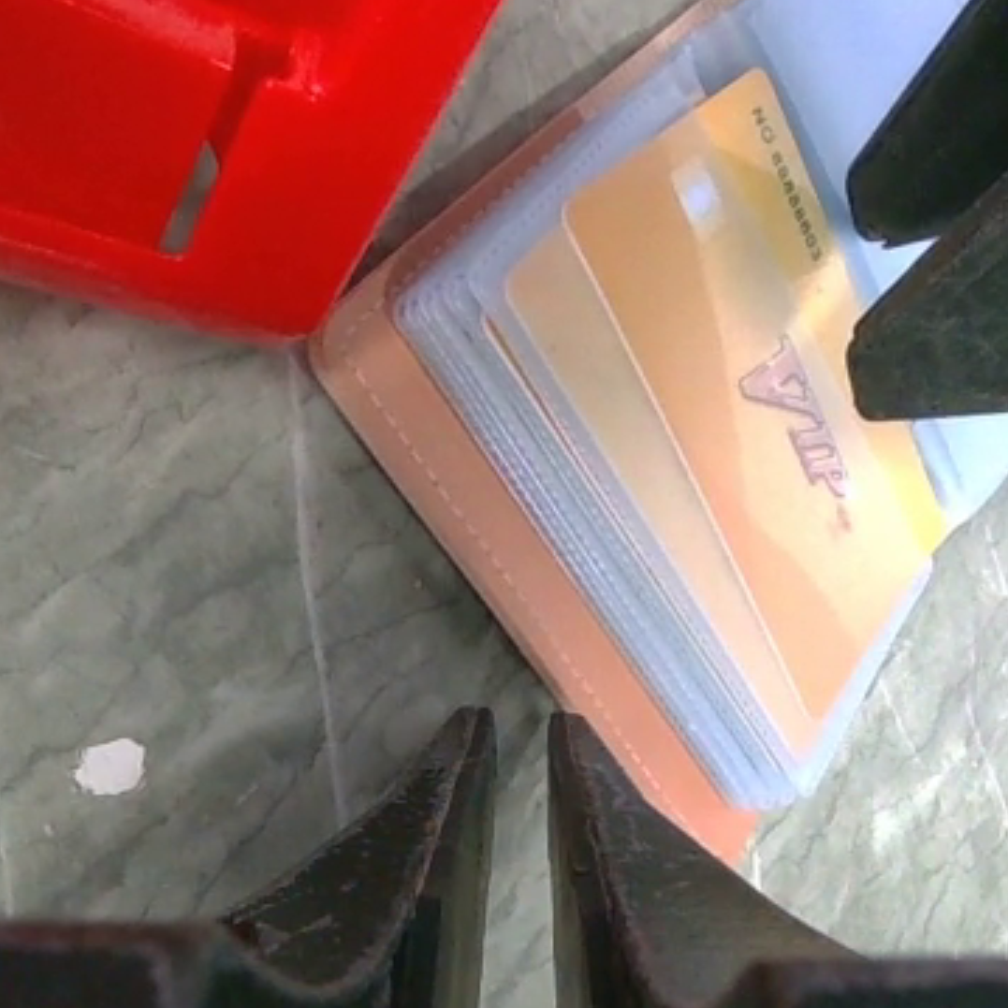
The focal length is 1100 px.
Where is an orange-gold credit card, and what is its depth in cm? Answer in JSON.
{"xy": [703, 237], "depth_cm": 15.4}
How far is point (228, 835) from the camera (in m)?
0.14
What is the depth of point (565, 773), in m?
0.13
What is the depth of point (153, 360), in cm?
12.6
